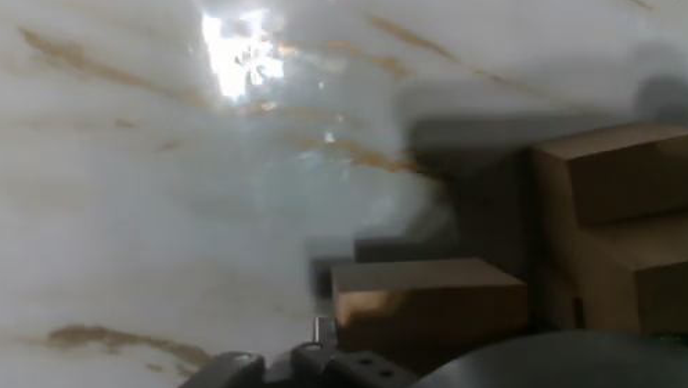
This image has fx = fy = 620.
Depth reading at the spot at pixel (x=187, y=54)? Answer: About 31 centimeters
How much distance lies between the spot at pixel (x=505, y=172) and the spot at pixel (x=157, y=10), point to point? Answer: About 19 centimeters
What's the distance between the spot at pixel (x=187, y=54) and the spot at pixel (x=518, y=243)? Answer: About 19 centimeters
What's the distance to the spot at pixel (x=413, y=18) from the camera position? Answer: About 31 centimeters
